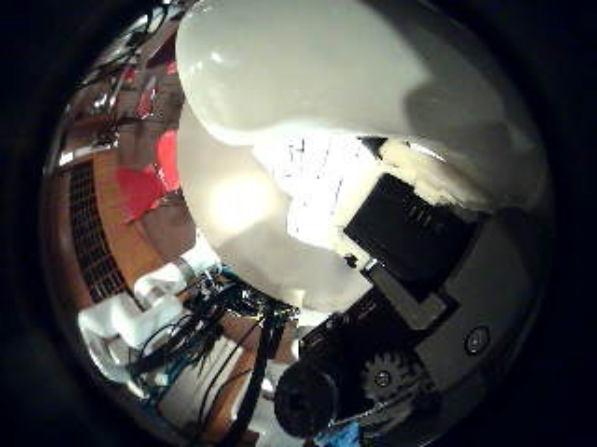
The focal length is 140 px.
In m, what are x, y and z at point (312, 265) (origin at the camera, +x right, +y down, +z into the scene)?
(0.037, 0.109, 0.330)

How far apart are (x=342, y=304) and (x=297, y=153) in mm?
390

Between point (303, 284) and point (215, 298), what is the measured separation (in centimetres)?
32.2

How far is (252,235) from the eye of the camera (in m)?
0.34

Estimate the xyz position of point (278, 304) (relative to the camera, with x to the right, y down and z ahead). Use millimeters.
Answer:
(-71, 336, 510)

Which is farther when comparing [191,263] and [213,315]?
[213,315]

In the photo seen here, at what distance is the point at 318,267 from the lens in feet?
1.08

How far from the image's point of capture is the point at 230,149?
0.948ft

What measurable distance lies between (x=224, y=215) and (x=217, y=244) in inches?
4.28

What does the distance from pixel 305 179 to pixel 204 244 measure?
1.509 feet

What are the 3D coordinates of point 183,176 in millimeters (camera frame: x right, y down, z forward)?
(-342, -133, 347)

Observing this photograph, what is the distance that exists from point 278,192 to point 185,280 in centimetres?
40.7

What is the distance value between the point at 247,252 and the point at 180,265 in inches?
9.64

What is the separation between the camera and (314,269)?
33.2 centimetres

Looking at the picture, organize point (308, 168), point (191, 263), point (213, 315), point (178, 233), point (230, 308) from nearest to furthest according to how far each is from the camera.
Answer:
point (308, 168), point (191, 263), point (213, 315), point (230, 308), point (178, 233)

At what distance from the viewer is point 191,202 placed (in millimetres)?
368

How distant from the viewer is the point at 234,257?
15.23 inches

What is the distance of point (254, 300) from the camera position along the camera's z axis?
713 millimetres

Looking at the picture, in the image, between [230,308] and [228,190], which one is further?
[230,308]

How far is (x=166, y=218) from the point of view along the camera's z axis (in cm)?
156.4

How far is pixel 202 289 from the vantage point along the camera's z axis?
1.793ft

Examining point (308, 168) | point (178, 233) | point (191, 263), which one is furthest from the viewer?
point (178, 233)

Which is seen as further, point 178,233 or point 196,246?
point 178,233
